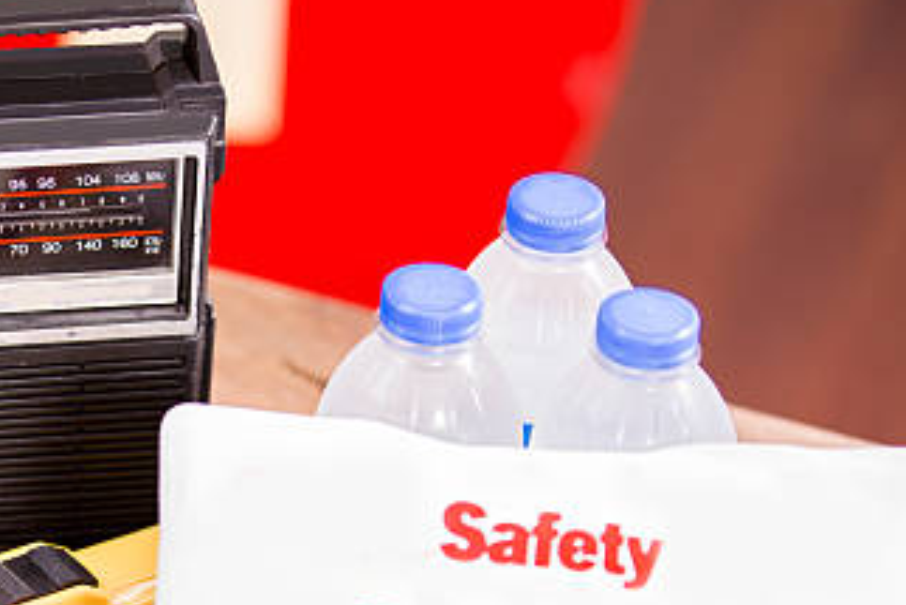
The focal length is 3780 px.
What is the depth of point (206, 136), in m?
1.14
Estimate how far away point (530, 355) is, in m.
1.16
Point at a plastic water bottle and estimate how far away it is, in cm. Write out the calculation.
Location: (547, 282)
Opposite edges: (524, 443), (561, 173)
Size in the image = √((561 - 524)² + (443 - 173)²) = 273 px
Physical size ≈ 8.3 cm
Distance = focal length · physical size / size in the image = 3780 · 8.3 / 273 = 114.9 cm
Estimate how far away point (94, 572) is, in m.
1.15
